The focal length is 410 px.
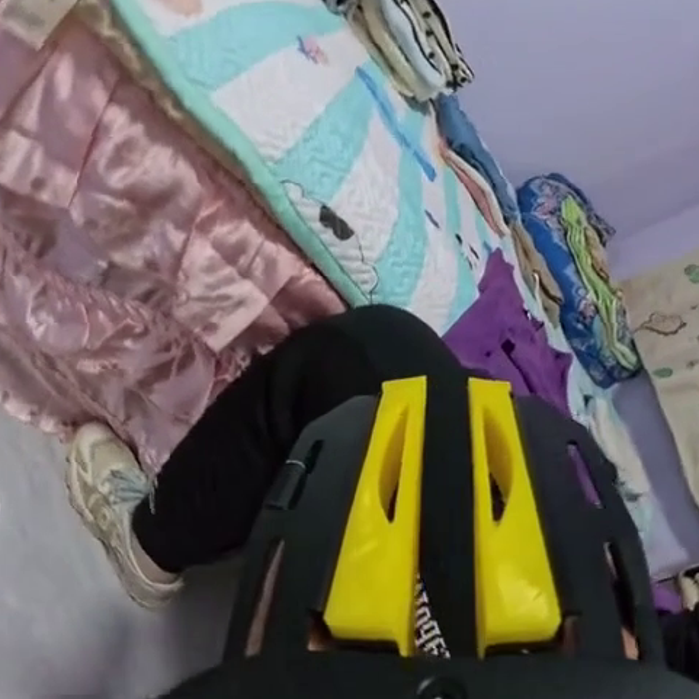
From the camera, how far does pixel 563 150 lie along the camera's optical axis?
1872mm

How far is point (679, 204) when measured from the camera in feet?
6.21

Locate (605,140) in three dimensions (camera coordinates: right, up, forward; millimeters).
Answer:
(1314, 1191, 1770)

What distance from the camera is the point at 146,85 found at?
28.5 centimetres

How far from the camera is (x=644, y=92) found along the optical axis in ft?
4.95

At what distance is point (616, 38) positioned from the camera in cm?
135.7

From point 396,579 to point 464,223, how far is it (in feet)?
2.96

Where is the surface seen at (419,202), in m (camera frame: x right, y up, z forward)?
(0.102, 0.233, 0.621)

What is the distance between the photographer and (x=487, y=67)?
1.64 metres

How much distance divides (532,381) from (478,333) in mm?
198

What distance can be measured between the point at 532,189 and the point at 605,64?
2.567ft

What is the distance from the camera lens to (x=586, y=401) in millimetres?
1310

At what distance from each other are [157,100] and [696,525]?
1.93m

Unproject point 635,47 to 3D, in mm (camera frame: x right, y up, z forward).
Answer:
(1275, 1556, 1358)

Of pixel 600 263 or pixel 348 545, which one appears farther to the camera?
pixel 600 263

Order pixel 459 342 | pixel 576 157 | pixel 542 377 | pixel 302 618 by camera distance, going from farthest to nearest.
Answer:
1. pixel 576 157
2. pixel 542 377
3. pixel 459 342
4. pixel 302 618

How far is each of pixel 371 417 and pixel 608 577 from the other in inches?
2.69

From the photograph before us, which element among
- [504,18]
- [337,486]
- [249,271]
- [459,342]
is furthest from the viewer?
[504,18]

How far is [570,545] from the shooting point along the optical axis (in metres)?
0.06

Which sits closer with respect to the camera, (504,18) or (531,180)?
(504,18)

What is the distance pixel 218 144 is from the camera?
328 mm

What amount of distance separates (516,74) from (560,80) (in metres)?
0.23

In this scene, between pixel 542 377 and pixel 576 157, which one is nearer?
pixel 542 377
